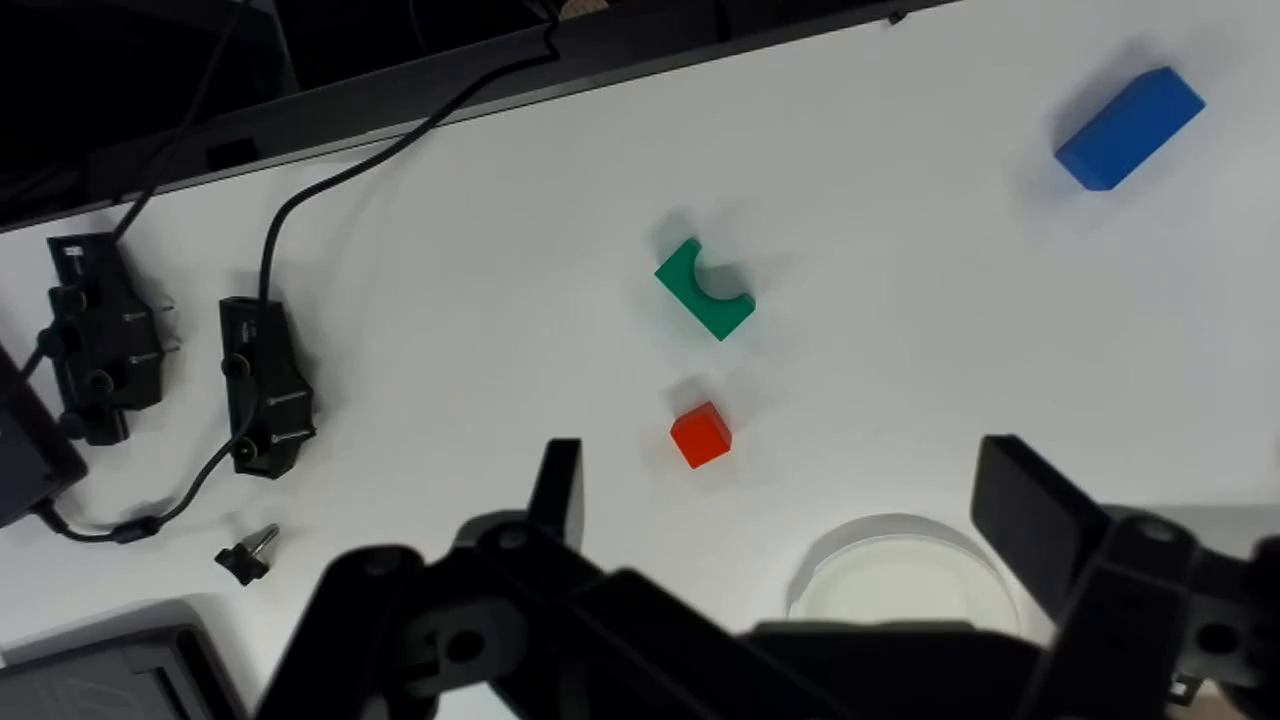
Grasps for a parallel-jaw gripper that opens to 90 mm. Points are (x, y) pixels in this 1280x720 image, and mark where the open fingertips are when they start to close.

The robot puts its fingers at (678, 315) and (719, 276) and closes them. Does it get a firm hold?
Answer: Yes

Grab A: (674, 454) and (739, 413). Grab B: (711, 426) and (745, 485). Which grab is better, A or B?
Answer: A

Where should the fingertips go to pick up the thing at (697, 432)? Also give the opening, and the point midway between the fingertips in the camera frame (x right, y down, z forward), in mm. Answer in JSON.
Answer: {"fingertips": [[669, 445], [736, 413]], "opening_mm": 52, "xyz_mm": [38, 43, 492]}

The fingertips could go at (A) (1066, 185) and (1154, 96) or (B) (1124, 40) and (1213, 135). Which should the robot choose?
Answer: B

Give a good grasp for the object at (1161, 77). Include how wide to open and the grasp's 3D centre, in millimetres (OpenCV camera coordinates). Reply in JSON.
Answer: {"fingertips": [[1087, 97], [1154, 166]], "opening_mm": 53, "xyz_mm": [261, -128, 403]}

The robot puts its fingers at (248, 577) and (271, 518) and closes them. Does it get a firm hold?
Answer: Yes

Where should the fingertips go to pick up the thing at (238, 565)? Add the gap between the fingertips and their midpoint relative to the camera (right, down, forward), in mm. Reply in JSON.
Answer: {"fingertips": [[233, 530], [281, 574]], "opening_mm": 51, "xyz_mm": [-309, 149, 584]}

